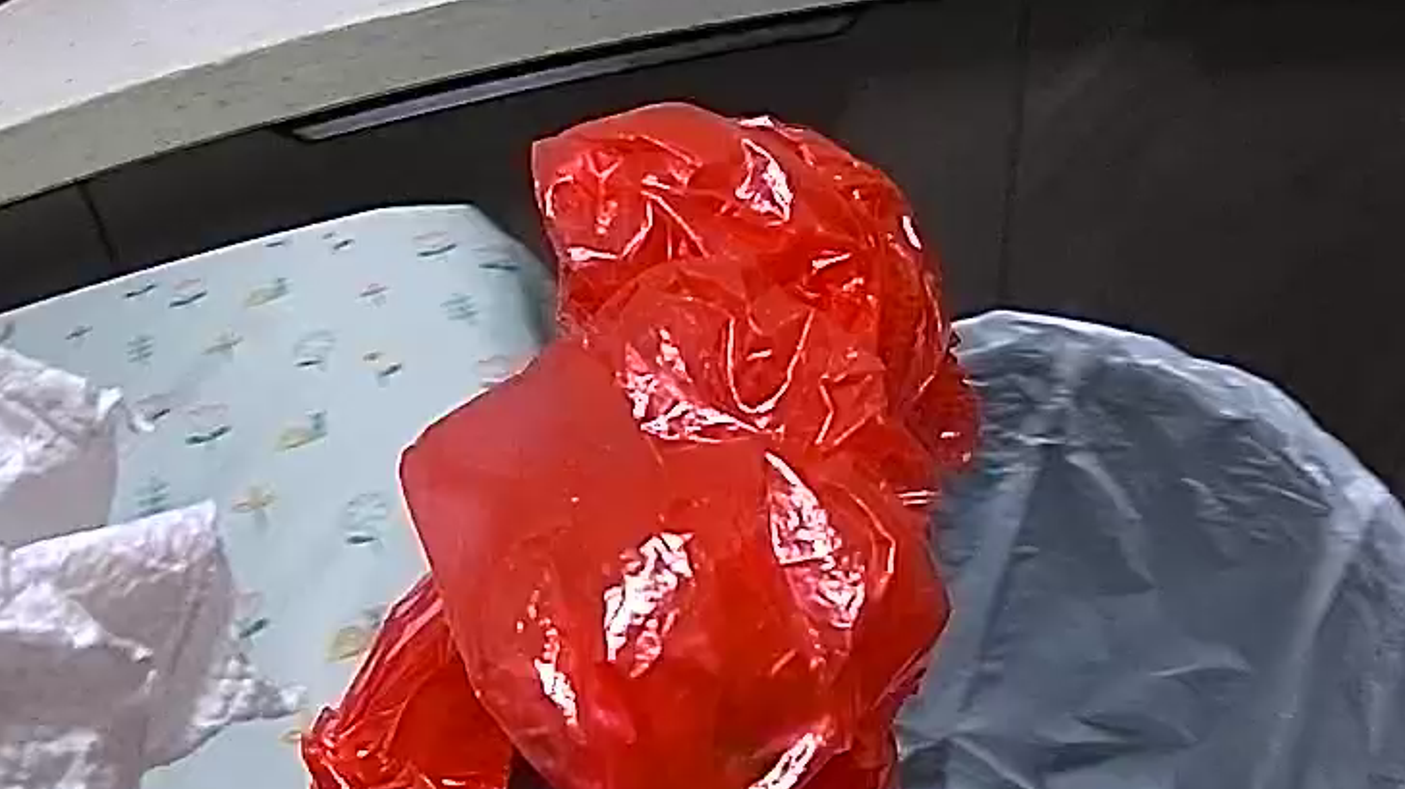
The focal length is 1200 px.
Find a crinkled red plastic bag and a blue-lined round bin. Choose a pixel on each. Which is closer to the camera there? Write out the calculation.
Crinkled red plastic bag: pixel (689, 533), depth ≈ 10.5 cm
Blue-lined round bin: pixel (1191, 705), depth ≈ 43.1 cm
Compare the depths: 10.5 < 43.1
Closer: crinkled red plastic bag
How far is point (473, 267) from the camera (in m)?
0.465
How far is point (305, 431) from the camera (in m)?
0.405
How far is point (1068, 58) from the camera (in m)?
0.621
